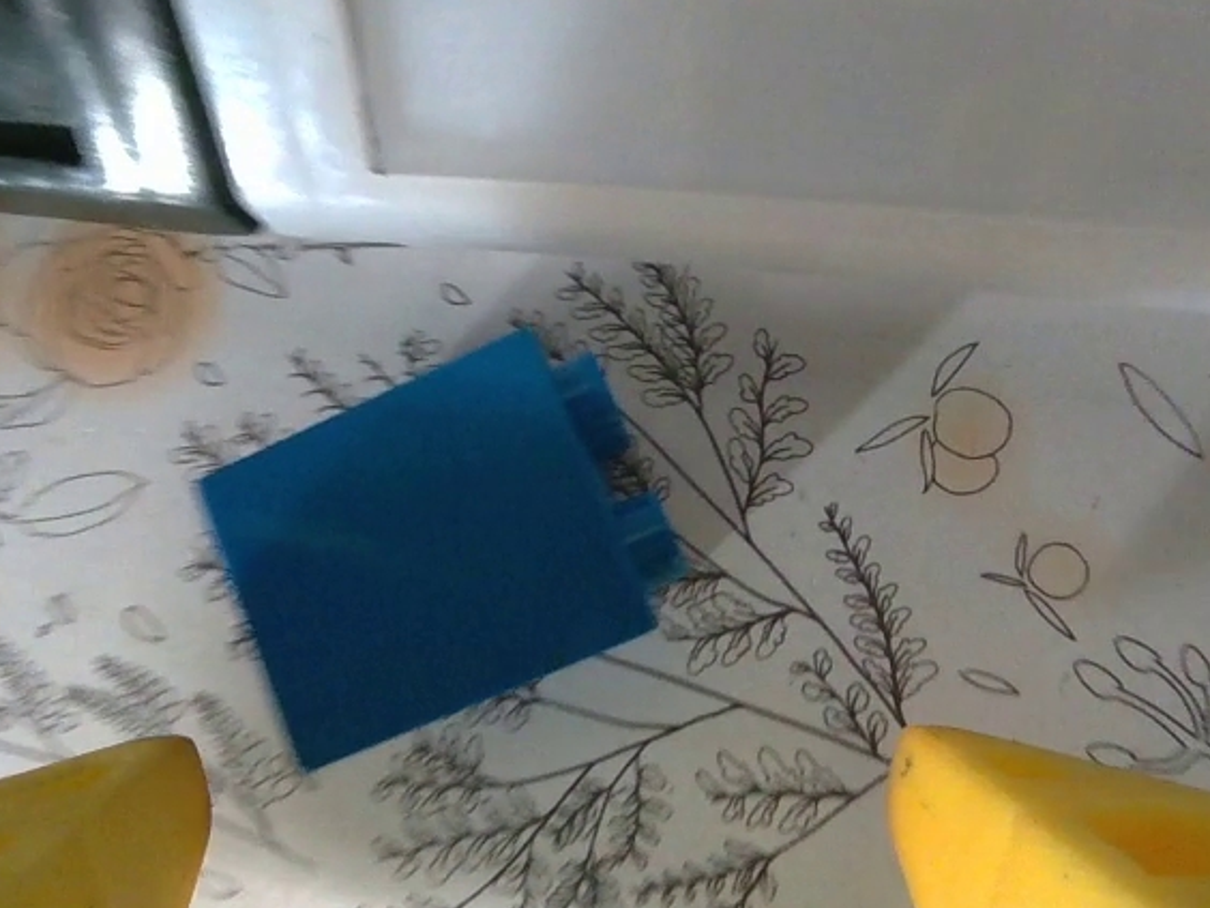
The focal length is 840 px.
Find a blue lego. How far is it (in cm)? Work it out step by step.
Position in the image: (430, 548)
Edge pixels: (249, 622), (601, 474)
Apparent size = √((601 − 249)² + (622 − 474)²) = 382 px
True size ≈ 3.8 cm
Depth = focal length × true size / apparent size = 840 × 3.8 / 382 = 8.4 cm
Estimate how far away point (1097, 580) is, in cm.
10.0
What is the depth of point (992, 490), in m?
0.10
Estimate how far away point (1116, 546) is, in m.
0.10
